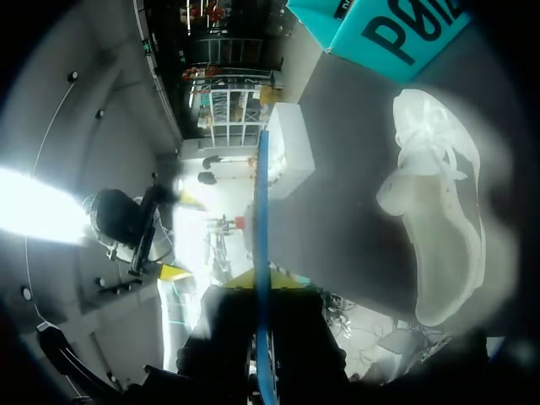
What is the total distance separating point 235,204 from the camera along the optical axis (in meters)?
5.060

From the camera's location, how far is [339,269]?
43.3 cm

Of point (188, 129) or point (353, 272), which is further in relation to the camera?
point (188, 129)

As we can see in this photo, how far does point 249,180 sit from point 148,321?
4.737 meters

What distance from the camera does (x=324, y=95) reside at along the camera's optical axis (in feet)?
1.426

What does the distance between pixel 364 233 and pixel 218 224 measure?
162.9 centimetres

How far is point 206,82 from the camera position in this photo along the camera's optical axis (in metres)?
2.699

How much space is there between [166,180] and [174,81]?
2856 mm

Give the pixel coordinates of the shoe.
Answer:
(439, 219)

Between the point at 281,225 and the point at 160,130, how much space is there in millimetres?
4398

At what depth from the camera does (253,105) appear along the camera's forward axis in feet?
12.022

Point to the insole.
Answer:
(262, 254)

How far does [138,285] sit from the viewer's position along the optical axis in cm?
274.5

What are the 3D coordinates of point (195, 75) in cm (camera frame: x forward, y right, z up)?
(257.1, -131.6, 247.3)

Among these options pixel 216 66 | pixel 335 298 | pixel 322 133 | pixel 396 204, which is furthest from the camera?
pixel 216 66

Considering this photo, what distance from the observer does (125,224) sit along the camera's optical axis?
19.6 centimetres

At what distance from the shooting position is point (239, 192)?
16.868 ft

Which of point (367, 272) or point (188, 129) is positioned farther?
point (188, 129)

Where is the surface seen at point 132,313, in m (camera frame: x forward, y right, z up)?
(2.197, -2.504, -2.070)
